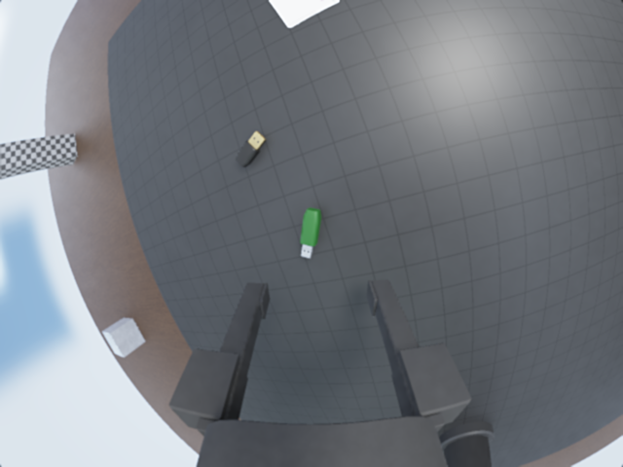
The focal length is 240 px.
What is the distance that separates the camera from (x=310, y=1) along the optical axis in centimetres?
14.9

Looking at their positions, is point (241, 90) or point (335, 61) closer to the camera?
point (335, 61)

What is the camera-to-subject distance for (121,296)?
5.673 feet

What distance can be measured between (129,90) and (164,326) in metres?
1.807

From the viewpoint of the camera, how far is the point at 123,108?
0.258 metres

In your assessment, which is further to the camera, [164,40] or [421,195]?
[164,40]

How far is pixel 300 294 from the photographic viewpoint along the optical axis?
23.5cm

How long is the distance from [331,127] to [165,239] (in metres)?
0.254

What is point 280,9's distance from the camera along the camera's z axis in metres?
0.158

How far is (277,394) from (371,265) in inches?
10.13

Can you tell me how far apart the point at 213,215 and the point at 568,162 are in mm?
355

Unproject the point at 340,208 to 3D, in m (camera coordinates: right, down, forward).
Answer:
(0.024, -0.021, 0.199)

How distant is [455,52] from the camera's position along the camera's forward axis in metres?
0.129

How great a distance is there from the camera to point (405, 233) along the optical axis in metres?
0.186

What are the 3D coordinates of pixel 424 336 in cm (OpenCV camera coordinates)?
(11.1, 10.1, 20.4)

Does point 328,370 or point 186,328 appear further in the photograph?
point 186,328

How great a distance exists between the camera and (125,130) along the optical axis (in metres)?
0.266

